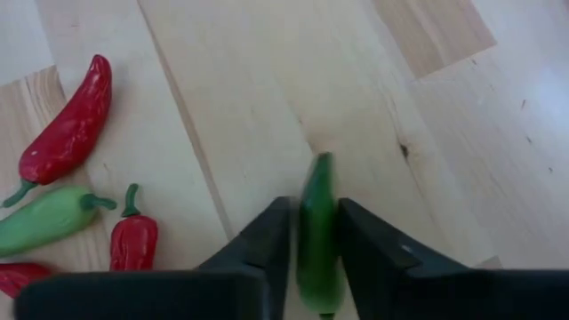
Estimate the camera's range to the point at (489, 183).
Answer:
10.5 cm
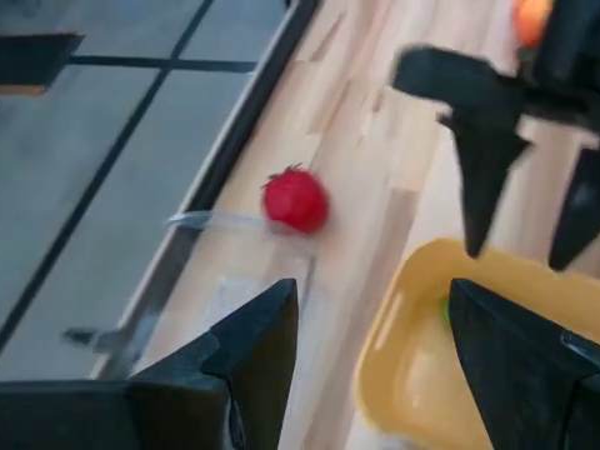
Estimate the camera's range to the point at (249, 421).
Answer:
6.8 cm
